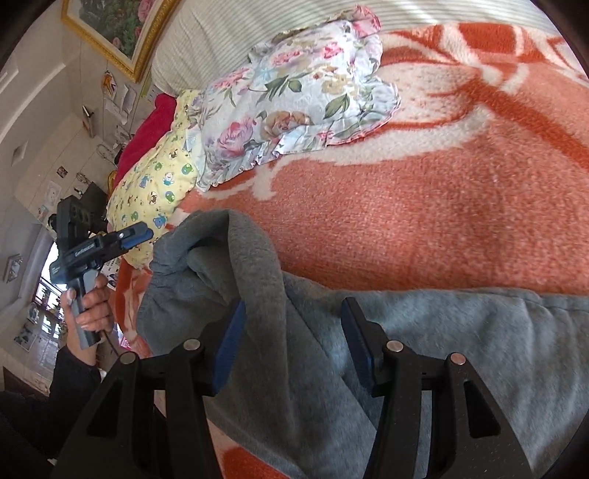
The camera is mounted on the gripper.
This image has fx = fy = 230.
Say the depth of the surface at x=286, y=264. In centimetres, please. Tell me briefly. 23.5 cm.
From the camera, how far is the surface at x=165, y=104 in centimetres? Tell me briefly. About 57.8 cm from the camera.
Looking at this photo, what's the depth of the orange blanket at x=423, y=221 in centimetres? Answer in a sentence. Its depth is about 16.4 cm.
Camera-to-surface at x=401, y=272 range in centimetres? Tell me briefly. 15.9 cm from the camera.
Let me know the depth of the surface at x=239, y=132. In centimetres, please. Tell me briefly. Estimated at 37.7 cm.
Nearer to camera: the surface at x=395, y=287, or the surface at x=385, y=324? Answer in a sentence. The surface at x=385, y=324 is the nearer one.
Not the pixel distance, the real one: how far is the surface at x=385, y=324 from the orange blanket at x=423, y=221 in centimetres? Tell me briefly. Around 9.6 cm, point to point.
